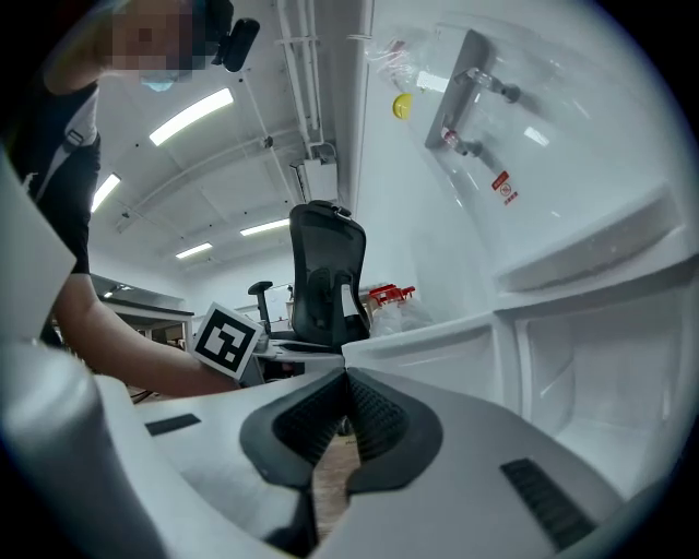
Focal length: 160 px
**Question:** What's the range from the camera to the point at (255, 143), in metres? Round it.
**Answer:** 2.12m

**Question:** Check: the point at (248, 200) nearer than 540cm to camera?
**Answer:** yes

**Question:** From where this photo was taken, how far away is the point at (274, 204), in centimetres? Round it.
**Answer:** 355cm

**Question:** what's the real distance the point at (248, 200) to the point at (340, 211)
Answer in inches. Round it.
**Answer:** 142in

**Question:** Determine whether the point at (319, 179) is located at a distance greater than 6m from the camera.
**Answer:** no

